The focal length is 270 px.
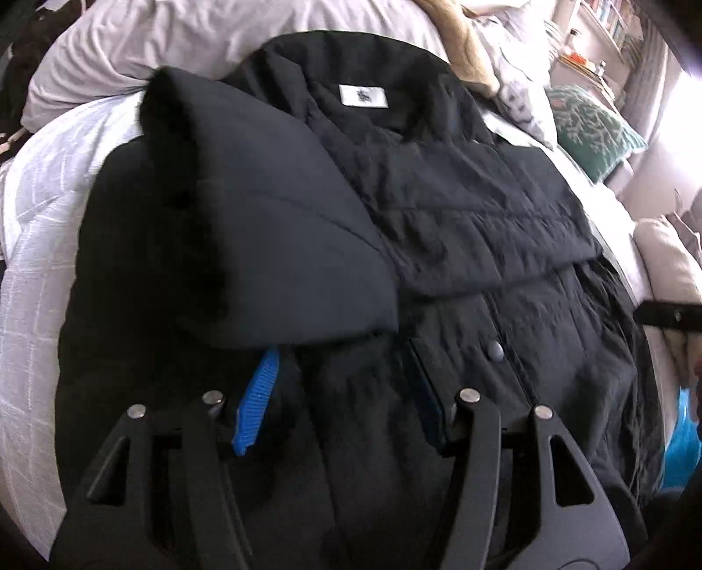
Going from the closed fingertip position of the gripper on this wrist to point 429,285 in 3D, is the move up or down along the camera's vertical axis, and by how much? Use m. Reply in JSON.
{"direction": "up", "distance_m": 0.031}

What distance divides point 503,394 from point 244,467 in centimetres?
17.1

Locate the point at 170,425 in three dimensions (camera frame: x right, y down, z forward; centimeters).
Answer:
(-5.2, 4.4, 6.1)

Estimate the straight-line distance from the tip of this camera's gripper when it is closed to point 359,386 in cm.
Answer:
3.3

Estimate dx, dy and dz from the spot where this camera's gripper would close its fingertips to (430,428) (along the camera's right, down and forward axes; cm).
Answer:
(2.8, 1.2, -5.8)

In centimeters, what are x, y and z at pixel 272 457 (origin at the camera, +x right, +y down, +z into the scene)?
(-3.7, 9.5, 11.8)

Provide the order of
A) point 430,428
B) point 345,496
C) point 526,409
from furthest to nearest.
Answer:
point 526,409 > point 345,496 > point 430,428

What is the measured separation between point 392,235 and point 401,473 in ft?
0.574

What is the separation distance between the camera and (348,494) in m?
0.112

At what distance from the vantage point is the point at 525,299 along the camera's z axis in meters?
0.195

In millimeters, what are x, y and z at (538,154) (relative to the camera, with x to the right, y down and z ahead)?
(320, -206, 316)

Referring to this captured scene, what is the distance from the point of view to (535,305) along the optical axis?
195 millimetres

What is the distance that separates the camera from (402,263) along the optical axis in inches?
8.02

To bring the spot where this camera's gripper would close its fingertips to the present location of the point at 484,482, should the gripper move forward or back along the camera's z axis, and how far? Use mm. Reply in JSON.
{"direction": "back", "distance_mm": 88}

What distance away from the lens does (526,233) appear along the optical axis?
0.713ft

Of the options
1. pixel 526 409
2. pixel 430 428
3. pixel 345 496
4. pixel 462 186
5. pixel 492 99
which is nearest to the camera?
pixel 430 428

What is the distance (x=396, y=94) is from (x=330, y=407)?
39.1 centimetres

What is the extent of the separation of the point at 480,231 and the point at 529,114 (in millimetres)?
525

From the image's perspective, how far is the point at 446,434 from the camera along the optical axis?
6.5cm

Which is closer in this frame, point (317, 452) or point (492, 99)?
point (317, 452)

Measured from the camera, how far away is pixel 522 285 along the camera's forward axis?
0.666 ft

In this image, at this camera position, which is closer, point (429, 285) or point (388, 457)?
point (388, 457)

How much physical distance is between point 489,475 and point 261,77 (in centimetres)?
36.6

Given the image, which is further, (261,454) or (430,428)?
(261,454)

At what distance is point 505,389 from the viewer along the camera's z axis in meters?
0.153

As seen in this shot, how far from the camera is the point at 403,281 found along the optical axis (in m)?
0.197
